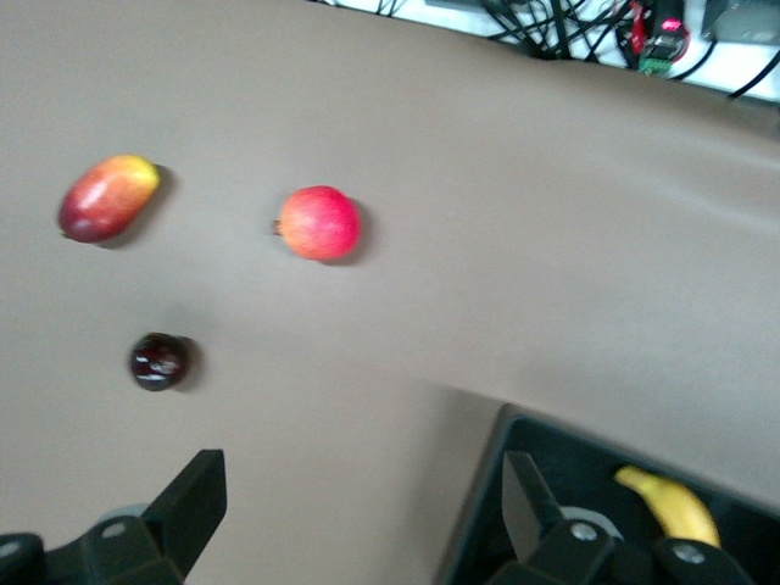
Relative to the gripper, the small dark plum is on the left.
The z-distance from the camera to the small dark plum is 48.8 centimetres.
